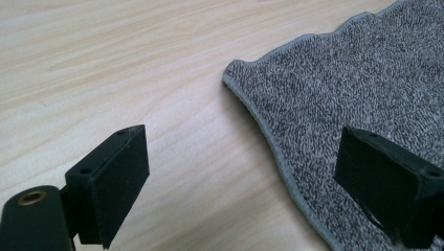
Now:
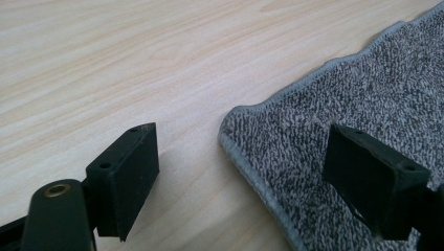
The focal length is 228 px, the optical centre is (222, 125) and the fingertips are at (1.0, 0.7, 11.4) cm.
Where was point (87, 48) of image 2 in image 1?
[129, 20]
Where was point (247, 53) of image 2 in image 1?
[246, 29]
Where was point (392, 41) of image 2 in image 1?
[356, 24]
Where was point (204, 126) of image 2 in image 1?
[211, 73]
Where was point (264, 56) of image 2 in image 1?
[258, 32]
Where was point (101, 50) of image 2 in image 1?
[139, 21]
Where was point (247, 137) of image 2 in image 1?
[241, 75]
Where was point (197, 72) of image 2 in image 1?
[208, 39]
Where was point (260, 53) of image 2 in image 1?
[255, 30]
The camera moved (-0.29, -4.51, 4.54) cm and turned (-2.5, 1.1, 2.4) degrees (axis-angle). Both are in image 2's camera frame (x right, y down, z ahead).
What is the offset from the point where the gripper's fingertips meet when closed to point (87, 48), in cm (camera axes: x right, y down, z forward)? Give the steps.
Match in image 1: (129, 20)
Lens distortion: small
Without the rotation = (129, 20) rotated by (2.5, -1.1, -2.4) degrees = (117, 11)
Shift in y = 11 - 48 = -37 px
Pixels from centre = 11 - 125 = -114 px
Depth = (focal length * move down - pixels from centre * move ahead) / shift = (228 * (-4.51) - (-114) * 4.54) / (-37) = (-1028.28 - (-517.56)) / (-37) = -510.72 / (-37) = 13.8 cm
Right of the camera = (x - centre x) * depth / focal length = (87 - 222) * 13.8 / 228 = -8.2 cm
Down from the camera = (y - centre y) * depth / focal length = (48 - 125) * 13.8 / 228 = -4.7 cm
Offset = (right, down, depth) - fingertips = (-8.2, -4.7, 13.8) - (1.0, 0.7, 11.4) = (-9.2, -5.4, 2.4) cm
Would closing now pinch that exact spot? no
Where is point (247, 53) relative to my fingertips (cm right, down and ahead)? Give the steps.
Match in image 1: (246, 29)
Lens distortion: small
Without the rotation = (246, 29) rotated by (2.5, -1.1, -2.4) degrees = (238, 16)
Shift in y = 16 - 53 = -37 px
Pixels from centre = 16 - 125 = -109 px
Depth = (focal length * move down - pixels from centre * move ahead) / shift = (228 * (-4.51) - (-109) * 4.54) / (-37) = (-1028.28 - (-494.86)) / (-37) = -533.42 / (-37) = 14.4 cm
Right of the camera = (x - centre x) * depth / focal length = (247 - 222) * 14.4 / 228 = 1.6 cm
Down from the camera = (y - centre y) * depth / focal length = (53 - 125) * 14.4 / 228 = -4.5 cm
Offset = (right, down, depth) - fingertips = (1.6, -4.5, 14.4) - (1.0, 0.7, 11.4) = (0.6, -5.2, 3.0) cm
Would closing now pinch that exact spot? no
